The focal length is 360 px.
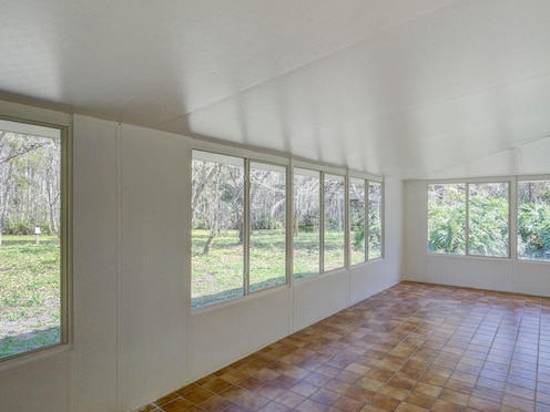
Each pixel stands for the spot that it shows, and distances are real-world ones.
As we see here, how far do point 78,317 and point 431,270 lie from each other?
7.03 m

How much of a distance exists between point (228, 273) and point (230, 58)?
2479mm

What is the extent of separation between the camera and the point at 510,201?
6824mm

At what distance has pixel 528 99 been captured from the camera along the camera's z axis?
9.77 ft

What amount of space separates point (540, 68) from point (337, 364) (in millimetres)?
3052

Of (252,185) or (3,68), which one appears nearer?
(3,68)

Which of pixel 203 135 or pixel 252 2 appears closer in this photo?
pixel 252 2

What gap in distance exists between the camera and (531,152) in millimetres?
5458

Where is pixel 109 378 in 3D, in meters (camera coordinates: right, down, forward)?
(-1.20, 1.25, 2.67)

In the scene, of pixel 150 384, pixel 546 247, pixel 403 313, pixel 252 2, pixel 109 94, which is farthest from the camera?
pixel 546 247

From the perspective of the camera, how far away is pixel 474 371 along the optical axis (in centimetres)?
349

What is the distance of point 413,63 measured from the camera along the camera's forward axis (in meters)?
2.10

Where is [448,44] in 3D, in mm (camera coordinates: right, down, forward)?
(933, -866, 1904)

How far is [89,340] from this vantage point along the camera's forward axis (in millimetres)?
2547

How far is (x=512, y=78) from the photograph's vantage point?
97.1 inches

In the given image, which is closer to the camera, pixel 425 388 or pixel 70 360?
pixel 70 360

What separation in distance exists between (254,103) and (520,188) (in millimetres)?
6450

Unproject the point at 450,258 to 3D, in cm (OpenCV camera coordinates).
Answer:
(368, 110, 746)

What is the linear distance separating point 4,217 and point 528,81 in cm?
364

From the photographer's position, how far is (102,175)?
8.49 feet

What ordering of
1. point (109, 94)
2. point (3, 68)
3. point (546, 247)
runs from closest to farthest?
1. point (3, 68)
2. point (109, 94)
3. point (546, 247)

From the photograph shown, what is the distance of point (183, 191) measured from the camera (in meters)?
3.18

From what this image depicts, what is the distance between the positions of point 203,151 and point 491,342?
157 inches
